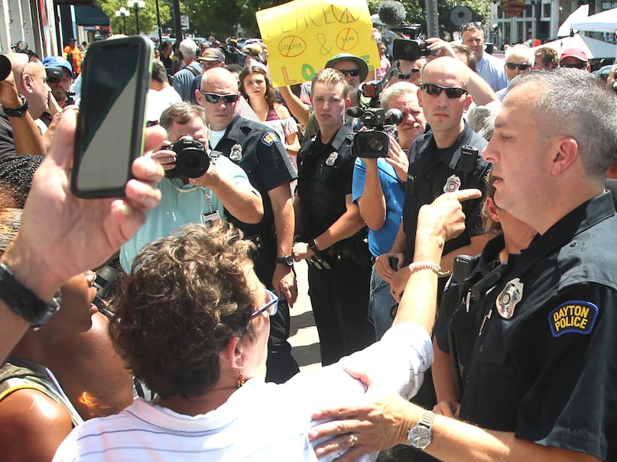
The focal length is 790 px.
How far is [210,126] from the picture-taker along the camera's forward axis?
4.94m

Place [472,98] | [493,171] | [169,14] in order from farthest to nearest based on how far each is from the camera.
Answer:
[169,14]
[472,98]
[493,171]

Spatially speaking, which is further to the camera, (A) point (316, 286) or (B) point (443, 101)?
(A) point (316, 286)

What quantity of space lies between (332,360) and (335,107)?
5.22 feet

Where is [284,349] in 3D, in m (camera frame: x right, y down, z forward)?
(-0.13, 0.67, 4.46)

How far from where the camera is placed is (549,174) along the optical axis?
76.8 inches

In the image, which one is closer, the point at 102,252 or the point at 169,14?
the point at 102,252

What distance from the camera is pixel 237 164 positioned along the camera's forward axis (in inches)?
181

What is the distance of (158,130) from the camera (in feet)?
4.05

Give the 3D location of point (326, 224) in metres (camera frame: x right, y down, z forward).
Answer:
(0.11, -0.04, 4.83)

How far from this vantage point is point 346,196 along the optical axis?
15.6ft

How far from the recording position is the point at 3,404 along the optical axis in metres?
1.69

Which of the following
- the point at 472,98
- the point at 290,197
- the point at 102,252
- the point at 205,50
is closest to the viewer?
the point at 102,252

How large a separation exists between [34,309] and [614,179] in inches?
110

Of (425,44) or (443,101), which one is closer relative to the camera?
(443,101)

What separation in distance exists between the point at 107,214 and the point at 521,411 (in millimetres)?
1096

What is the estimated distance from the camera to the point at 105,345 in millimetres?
2287

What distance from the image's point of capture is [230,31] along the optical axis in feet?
102

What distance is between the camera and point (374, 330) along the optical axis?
15.5ft

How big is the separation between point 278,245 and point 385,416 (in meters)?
3.00

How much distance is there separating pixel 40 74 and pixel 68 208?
521 cm

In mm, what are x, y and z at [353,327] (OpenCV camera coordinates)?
(274, 583, 4735)

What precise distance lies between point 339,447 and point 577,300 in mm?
634
